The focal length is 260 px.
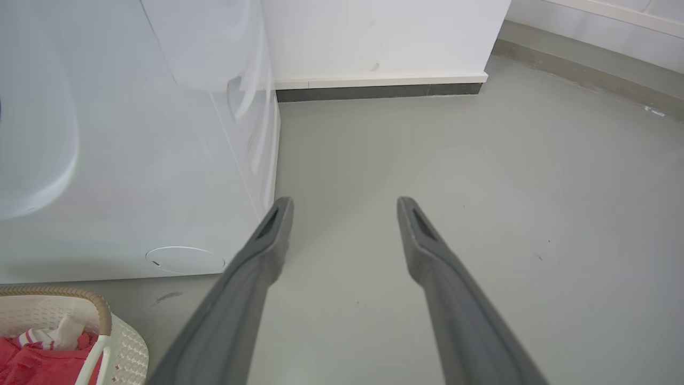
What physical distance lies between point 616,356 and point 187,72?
2.418ft

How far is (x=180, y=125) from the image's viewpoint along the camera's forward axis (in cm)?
22.9

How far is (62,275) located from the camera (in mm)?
431

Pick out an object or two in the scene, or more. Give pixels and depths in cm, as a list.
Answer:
- basket (120, 347): 32.1 cm
- washing machine (134, 134): 23.0 cm
- dark skirting (374, 91): 87.9 cm

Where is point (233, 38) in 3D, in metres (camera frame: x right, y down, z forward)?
(-0.154, -0.217, 0.374)

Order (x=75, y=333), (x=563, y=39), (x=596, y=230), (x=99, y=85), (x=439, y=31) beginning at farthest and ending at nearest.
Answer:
(x=563, y=39)
(x=439, y=31)
(x=596, y=230)
(x=75, y=333)
(x=99, y=85)

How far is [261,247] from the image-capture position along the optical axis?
8.6 cm

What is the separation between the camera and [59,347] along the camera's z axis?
347mm

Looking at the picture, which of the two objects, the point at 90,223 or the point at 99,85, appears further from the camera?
the point at 90,223

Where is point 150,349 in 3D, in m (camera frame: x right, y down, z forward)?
(-0.311, 0.262, 0.417)

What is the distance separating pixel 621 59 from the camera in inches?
39.89

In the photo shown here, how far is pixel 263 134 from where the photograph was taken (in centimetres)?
55.3

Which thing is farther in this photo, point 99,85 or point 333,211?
point 333,211

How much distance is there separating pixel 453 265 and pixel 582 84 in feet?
4.429

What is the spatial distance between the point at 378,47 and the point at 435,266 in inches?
32.52

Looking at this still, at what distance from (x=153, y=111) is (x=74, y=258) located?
35.1 centimetres

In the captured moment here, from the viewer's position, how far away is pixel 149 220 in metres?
0.328

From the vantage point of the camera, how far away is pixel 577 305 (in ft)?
1.540
